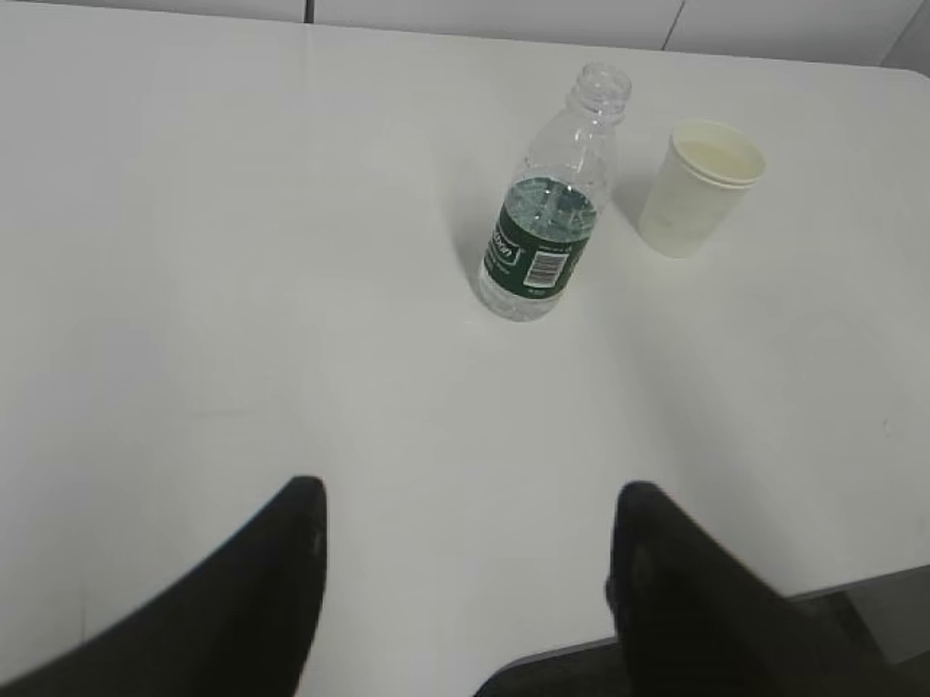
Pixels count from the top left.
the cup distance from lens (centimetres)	52.0
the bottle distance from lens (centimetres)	41.7
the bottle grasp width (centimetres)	5.3
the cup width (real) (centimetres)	6.0
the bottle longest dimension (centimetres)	17.0
